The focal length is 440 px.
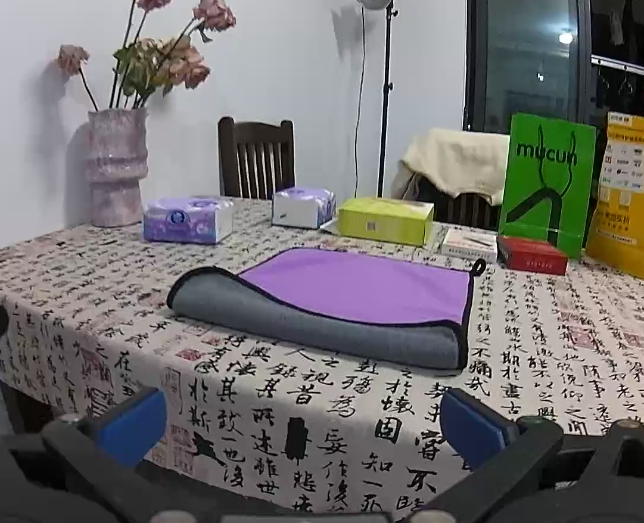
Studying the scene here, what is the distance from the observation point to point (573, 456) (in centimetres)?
7.6

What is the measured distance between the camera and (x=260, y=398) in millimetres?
319

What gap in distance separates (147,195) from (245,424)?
859 millimetres

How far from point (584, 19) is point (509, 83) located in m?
0.591

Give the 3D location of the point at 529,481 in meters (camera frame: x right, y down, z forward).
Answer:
(0.038, 0.039, 0.067)

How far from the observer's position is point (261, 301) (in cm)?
43.1

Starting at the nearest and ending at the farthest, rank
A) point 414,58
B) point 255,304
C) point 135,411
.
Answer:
point 135,411, point 255,304, point 414,58

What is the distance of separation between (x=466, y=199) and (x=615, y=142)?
939 mm

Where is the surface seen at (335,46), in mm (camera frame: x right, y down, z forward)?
(70, -1040, 1958)

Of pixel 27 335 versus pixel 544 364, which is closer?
pixel 544 364

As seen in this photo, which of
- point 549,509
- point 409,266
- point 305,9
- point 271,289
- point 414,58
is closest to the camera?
point 549,509

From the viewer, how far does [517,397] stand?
32.3 cm

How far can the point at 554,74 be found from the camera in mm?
1967

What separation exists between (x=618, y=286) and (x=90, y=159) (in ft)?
3.268

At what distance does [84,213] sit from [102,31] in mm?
410

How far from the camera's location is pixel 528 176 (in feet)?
2.567

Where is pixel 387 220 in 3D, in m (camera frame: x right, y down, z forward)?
(0.117, -0.074, 0.783)

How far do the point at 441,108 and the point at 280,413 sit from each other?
211.2 centimetres

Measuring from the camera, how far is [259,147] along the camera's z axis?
1450mm

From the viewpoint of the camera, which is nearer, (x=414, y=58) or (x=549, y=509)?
(x=549, y=509)

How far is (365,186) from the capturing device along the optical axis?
7.019 ft

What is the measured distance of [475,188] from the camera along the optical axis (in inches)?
63.23
